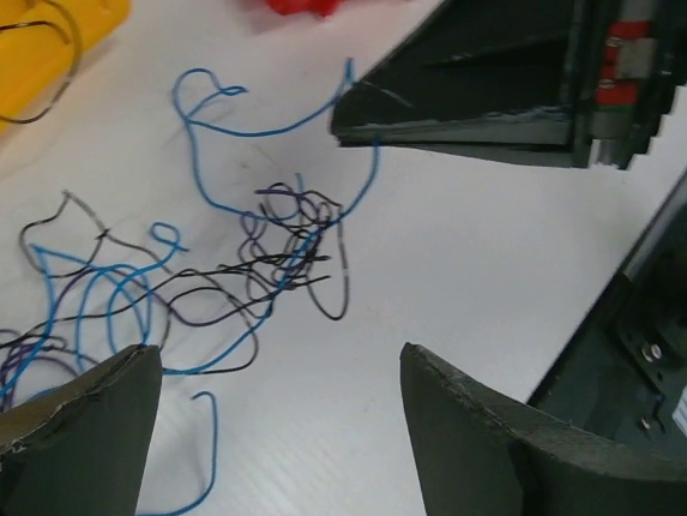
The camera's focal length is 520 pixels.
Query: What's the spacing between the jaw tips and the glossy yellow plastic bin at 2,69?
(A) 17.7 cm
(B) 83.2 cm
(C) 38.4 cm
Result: A
